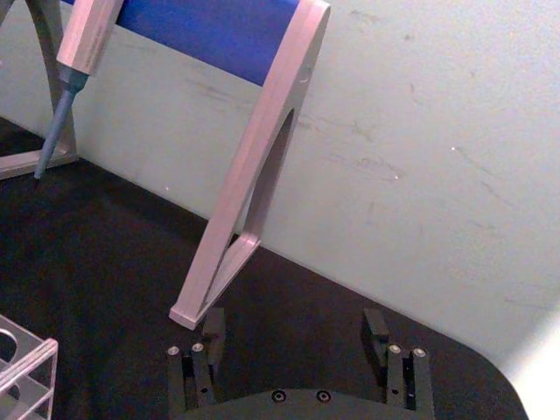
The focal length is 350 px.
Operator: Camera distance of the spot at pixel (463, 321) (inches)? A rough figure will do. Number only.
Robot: 16
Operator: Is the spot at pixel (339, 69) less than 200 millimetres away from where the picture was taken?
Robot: No
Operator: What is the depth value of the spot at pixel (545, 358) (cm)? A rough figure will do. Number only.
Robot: 40
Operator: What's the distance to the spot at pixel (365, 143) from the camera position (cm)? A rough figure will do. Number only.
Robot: 38
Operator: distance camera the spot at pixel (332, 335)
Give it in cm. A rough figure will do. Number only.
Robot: 35
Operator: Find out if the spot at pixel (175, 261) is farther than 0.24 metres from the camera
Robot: Yes
